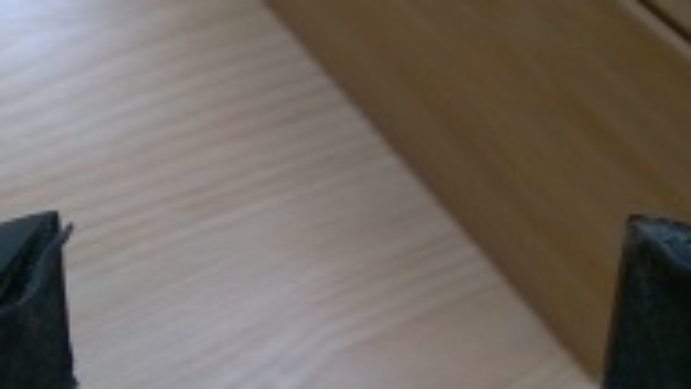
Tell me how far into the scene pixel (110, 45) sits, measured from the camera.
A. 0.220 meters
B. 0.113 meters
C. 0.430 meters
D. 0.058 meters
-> A
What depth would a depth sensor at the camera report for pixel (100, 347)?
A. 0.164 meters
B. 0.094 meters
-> A
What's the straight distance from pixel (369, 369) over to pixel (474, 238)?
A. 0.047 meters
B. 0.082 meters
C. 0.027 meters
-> A
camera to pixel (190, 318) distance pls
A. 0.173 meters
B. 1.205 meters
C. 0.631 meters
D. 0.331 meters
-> A
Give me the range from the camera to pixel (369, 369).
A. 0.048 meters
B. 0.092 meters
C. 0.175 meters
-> C
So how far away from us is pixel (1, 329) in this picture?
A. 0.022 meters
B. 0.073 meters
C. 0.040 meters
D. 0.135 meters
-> B
